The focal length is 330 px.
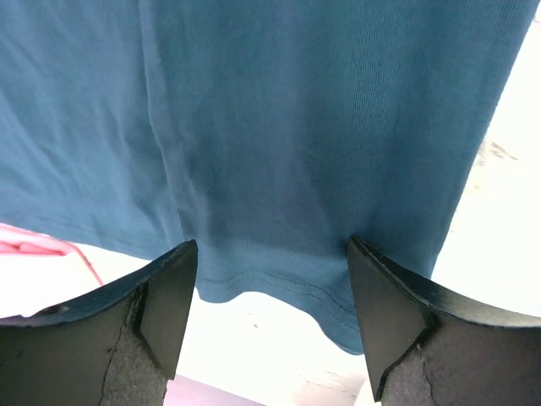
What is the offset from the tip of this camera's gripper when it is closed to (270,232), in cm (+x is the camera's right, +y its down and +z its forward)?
(0.0, -0.5, 1.0)

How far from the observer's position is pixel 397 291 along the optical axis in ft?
0.291

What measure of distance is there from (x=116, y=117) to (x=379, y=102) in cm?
11.5

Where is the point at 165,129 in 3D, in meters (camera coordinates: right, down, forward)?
(-0.047, -0.032, 0.142)

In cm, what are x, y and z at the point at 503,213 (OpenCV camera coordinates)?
(8.0, 0.3, 11.5)

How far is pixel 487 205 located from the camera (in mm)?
115

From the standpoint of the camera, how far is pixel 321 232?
0.146 metres

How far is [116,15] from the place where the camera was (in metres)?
0.123

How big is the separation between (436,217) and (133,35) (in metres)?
0.134

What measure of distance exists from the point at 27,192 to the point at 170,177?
0.113 meters

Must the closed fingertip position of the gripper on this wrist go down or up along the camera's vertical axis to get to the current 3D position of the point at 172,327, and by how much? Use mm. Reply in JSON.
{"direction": "down", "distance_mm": 23}

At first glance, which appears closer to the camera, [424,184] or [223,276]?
[424,184]

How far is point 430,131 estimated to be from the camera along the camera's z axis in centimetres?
10.5

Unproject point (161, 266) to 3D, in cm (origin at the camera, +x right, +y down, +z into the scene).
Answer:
(-3.7, 2.0, 10.8)

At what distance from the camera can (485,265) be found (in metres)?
0.132

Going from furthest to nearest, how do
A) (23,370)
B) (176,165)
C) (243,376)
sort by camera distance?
(243,376) > (176,165) > (23,370)

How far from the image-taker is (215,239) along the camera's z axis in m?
0.171

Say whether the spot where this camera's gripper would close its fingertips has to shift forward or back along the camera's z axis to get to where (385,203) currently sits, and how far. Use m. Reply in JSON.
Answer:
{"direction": "back", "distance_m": 0.024}

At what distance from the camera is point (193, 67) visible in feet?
0.406

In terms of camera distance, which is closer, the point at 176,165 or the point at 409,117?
the point at 409,117

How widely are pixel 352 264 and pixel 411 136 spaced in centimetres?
5.7

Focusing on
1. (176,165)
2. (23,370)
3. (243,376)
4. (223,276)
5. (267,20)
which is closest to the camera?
(23,370)

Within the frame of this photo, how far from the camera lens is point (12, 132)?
0.569ft

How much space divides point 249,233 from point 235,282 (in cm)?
3.9

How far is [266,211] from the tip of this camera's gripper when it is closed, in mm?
16

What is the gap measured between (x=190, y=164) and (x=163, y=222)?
0.051 metres
